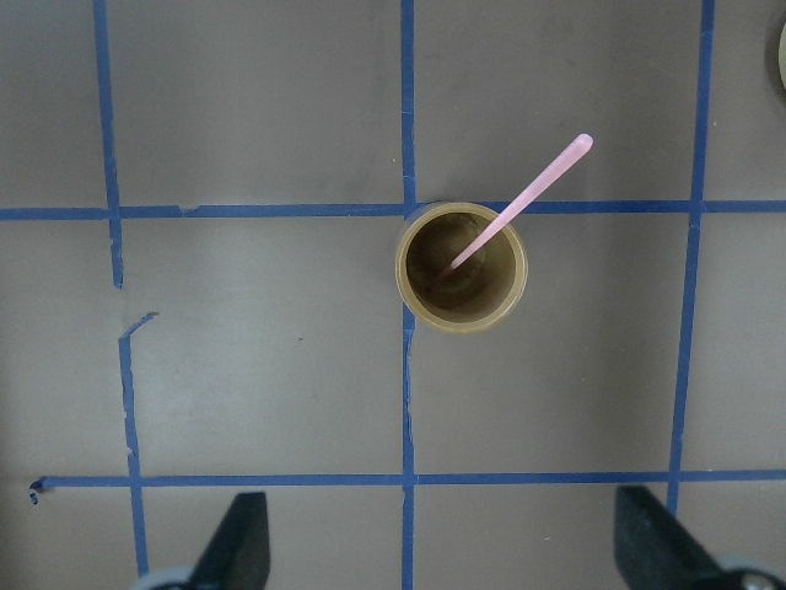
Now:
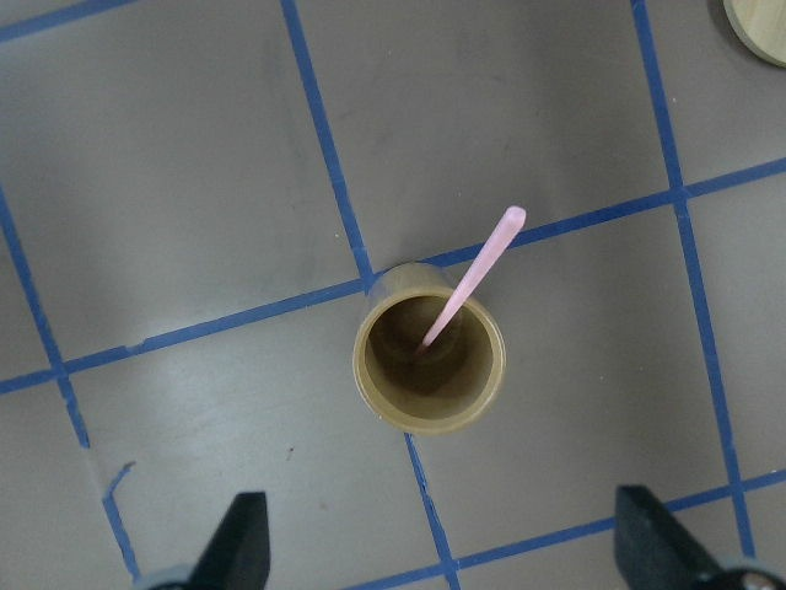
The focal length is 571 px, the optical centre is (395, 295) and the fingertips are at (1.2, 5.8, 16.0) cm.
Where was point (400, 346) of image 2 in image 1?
[424, 269]
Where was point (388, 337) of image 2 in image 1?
[416, 260]
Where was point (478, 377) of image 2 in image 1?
[493, 300]
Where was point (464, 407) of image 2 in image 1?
[477, 319]
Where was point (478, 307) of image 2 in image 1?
[514, 234]
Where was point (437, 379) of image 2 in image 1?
[452, 303]
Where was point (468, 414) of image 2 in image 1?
[481, 323]
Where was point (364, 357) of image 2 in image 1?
[405, 253]
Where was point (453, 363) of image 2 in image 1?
[467, 296]
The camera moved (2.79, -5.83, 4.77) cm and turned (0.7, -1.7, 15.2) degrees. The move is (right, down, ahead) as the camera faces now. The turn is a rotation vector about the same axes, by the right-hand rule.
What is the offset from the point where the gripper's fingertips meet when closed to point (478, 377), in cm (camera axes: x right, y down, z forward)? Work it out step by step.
In image 1: (493, 300)
Lens distortion: small
Without the rotation = (493, 300) rotated by (-0.7, 1.7, -15.2) degrees = (509, 279)
Parallax in y = 279 - 377 = -98 px
Pixels from centre = 279 - 295 = -16 px
Depth = (focal length × move down - pixels from centre × move ahead) / parallax = (571 × (-5.83) - (-16) × 4.77) / (-98) = (-3328.93 - (-76.32)) / (-98) = -3252.61 / (-98) = 33.2 cm
Right of the camera = (x - centre x) × depth / focal length = (478 - 395) × 33.2 / 571 = 4.8 cm
Down from the camera = (y - centre y) × depth / focal length = (377 - 295) × 33.2 / 571 = 4.8 cm
Offset = (right, down, depth) - fingertips = (4.8, 4.8, 33.2) - (1.2, 5.8, 16.0) = (3.6, -1.0, 17.2) cm
Would closing now pinch that exact spot? no
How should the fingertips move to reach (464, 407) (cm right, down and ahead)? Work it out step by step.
In image 1: (477, 319)
Lens distortion: small
Without the rotation = (477, 319) rotated by (-0.7, 1.7, -15.2) degrees = (499, 301)
Parallax in y = 301 - 407 = -106 px
Pixels from centre = 301 - 295 = 6 px
Depth = (focal length × move down - pixels from centre × move ahead) / parallax = (571 × (-5.83) - 6 × 4.77) / (-106) = (-3328.93 - 28.62) / (-106) = -3357.55 / (-106) = 31.7 cm
Right of the camera = (x - centre x) × depth / focal length = (464 - 395) × 31.7 / 571 = 3.8 cm
Down from the camera = (y - centre y) × depth / focal length = (407 - 295) × 31.7 / 571 = 6.2 cm
Offset = (right, down, depth) - fingertips = (3.8, 6.2, 31.7) - (1.2, 5.8, 16.0) = (2.6, 0.4, 15.7) cm
Would closing now pinch that exact spot? no
